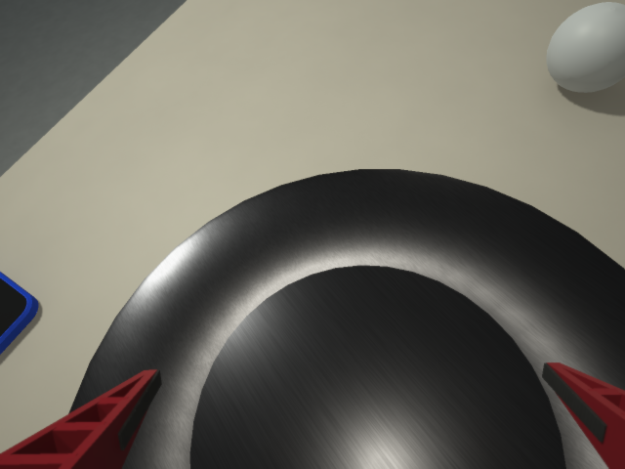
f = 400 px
Q: At what distance from the camera does the ball seen at 589,49 appear?
A: 218 millimeters
Q: Give an estimate of the distance between the plate seen at 368,331 and the ball seen at 589,49.
A: 197 millimeters
Q: Give me the depth of pixel 544,28.
A: 289 millimeters
